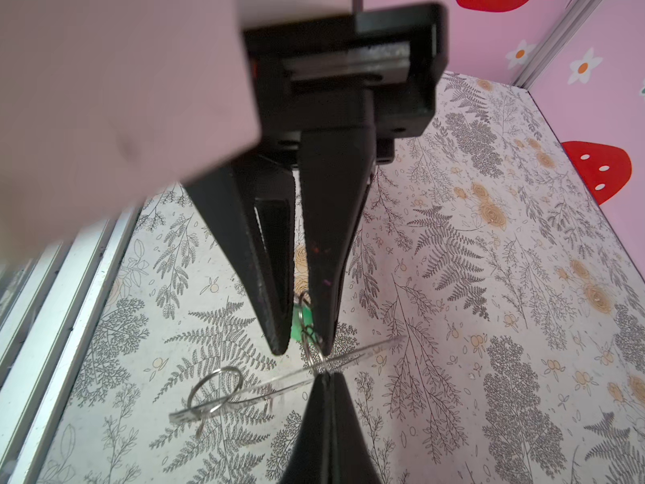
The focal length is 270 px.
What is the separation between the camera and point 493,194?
0.427 metres

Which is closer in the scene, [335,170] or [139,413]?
[335,170]

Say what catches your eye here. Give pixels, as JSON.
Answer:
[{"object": "keys", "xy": [298, 324]}]

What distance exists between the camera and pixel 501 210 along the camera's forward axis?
413mm

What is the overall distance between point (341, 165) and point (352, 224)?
0.018m

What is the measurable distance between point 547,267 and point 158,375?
1.597 ft

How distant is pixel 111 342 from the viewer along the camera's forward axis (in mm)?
241

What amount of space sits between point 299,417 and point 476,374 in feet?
0.623

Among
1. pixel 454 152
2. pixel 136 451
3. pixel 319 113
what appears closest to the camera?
pixel 319 113

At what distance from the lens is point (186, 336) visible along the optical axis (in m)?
0.254

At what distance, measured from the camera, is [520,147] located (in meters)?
0.505

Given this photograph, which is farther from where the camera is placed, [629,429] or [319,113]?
[629,429]

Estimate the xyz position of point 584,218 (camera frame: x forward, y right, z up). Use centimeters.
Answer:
(44.3, 44.3, 3.7)

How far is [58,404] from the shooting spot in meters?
0.218

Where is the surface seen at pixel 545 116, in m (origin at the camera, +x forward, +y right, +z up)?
(0.608, 0.520, 0.273)

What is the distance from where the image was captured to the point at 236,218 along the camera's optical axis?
0.088 m

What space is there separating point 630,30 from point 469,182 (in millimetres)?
416

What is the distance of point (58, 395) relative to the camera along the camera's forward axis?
218 millimetres
